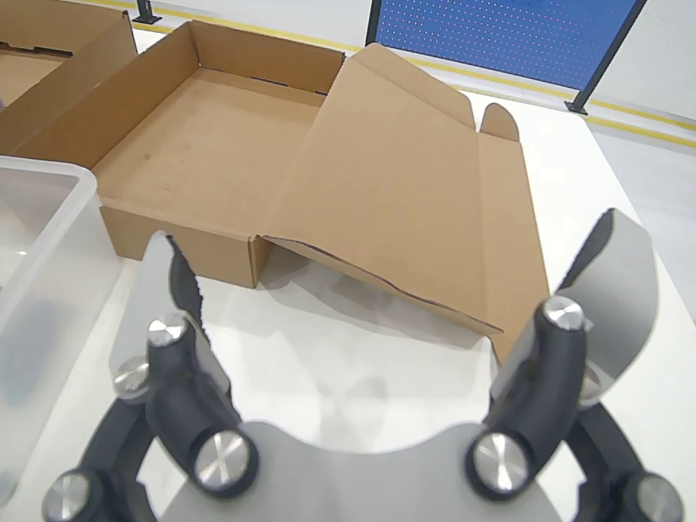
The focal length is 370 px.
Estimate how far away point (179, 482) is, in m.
0.210
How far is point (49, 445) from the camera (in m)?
0.209
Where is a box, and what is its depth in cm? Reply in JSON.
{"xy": [218, 139], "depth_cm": 41.7}
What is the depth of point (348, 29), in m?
2.350
